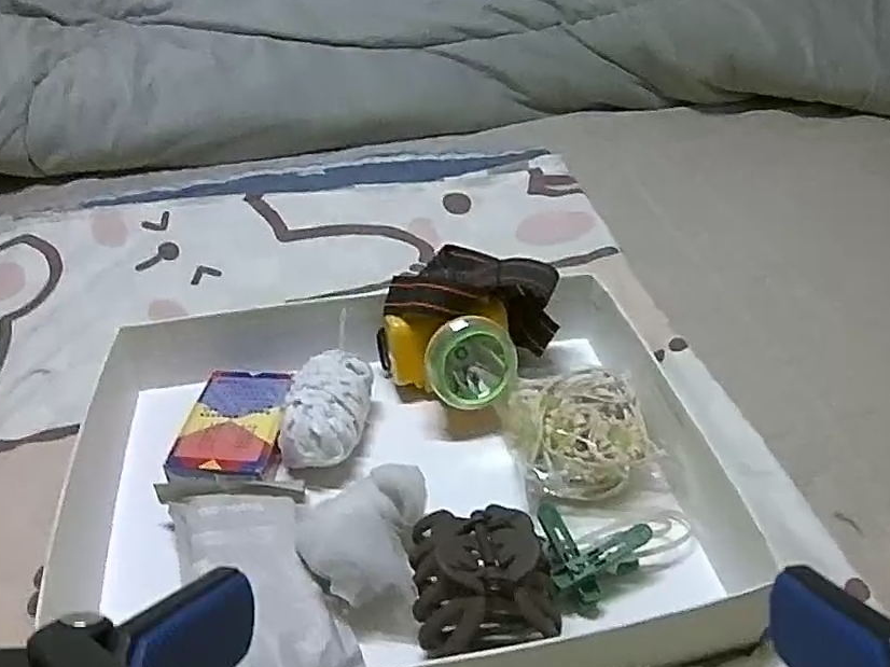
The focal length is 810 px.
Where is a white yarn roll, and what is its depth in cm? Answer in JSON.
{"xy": [330, 422], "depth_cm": 41.4}
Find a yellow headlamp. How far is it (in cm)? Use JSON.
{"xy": [454, 356], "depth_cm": 43.8}
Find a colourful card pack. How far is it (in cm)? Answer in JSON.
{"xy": [233, 439], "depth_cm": 42.3}
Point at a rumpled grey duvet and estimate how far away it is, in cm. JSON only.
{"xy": [341, 27], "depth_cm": 80.8}
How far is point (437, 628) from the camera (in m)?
0.322
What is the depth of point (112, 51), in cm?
76.6
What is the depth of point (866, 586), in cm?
35.4
